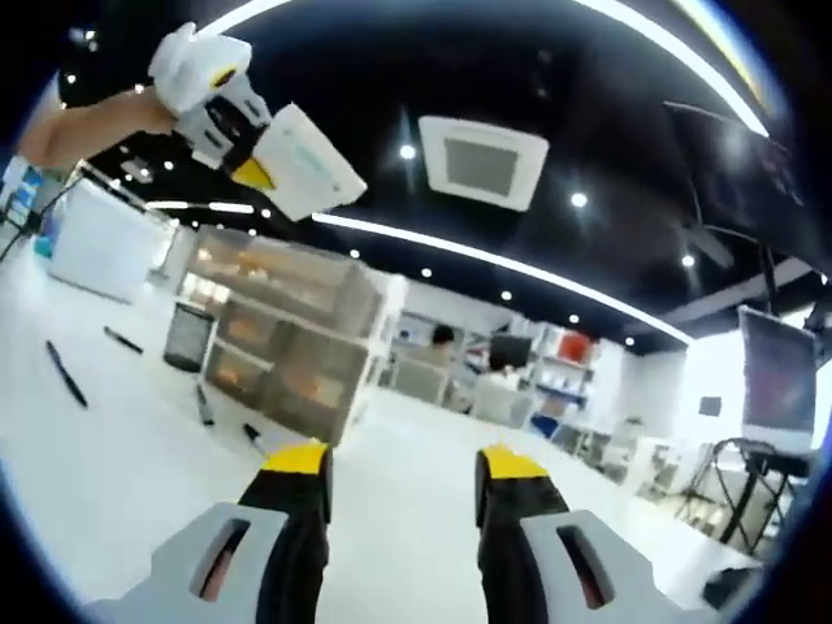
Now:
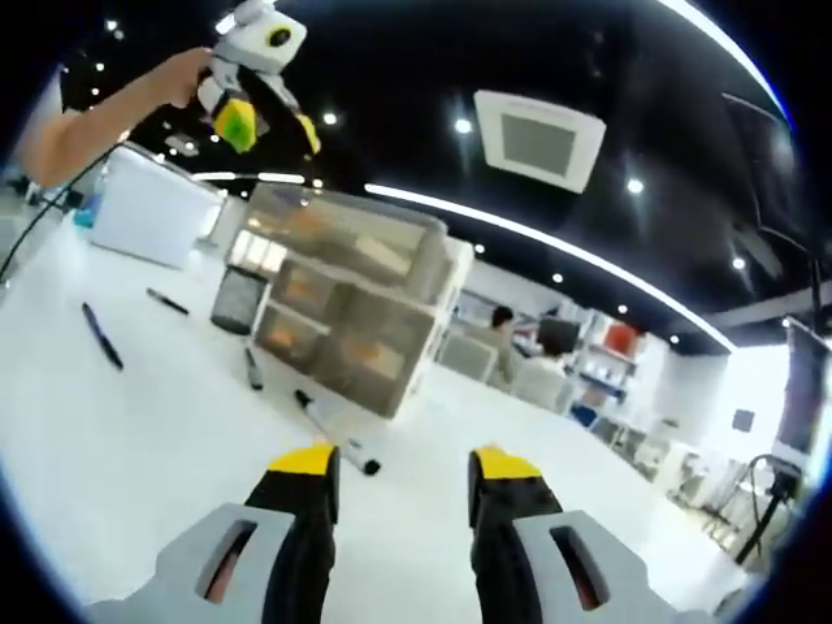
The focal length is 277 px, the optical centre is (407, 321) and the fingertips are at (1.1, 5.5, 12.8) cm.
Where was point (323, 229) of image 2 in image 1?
[262, 270]
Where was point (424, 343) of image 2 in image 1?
[360, 375]
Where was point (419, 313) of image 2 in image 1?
[353, 347]
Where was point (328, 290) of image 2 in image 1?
[270, 328]
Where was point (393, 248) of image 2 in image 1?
[323, 287]
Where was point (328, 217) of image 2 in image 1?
[265, 259]
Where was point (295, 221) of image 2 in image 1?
[237, 263]
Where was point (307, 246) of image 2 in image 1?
[248, 286]
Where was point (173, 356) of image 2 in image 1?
[131, 395]
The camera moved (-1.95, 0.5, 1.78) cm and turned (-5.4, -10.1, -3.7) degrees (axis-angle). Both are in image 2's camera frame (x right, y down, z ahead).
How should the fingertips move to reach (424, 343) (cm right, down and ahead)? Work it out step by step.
In image 1: (360, 375)
Lens distortion: too large to triangulate
Depth ≈ 30.9 cm
Right of the camera = (x - centre x) * depth / focal length = (424 - 407) * 30.9 / 277 = 1.9 cm
Down from the camera = (y - centre y) * depth / focal length = (343 - 321) * 30.9 / 277 = 2.5 cm
Offset = (right, down, depth) - fingertips = (1.9, 2.5, 30.9) - (1.1, 5.5, 12.8) = (0.8, -3.0, 18.1) cm
Between the fingers? no
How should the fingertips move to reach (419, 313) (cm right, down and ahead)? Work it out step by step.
In image 1: (353, 347)
Lens distortion: small
With the camera's turn undone = (353, 347) rotated by (5.4, 10.1, 3.7) degrees = (402, 319)
Shift in x = 402 - 419 = -17 px
Pixels from centre = 402 - 407 = -5 px
Depth = (focal length * move right - pixels from centre * move ahead) / shift = (277 * (-1.95) - (-5) * 1.78) / (-17) = (-540.15 - (-8.9)) / (-17) = -531.25 / (-17) = 31.2 cm
Right of the camera = (x - centre x) * depth / focal length = (419 - 407) * 31.2 / 277 = 1.4 cm
Down from the camera = (y - centre y) * depth / focal length = (313 - 321) * 31.2 / 277 = -0.9 cm
Offset = (right, down, depth) - fingertips = (1.4, -0.9, 31.2) - (1.1, 5.5, 12.8) = (0.3, -6.4, 18.4) cm
Between the fingers? no
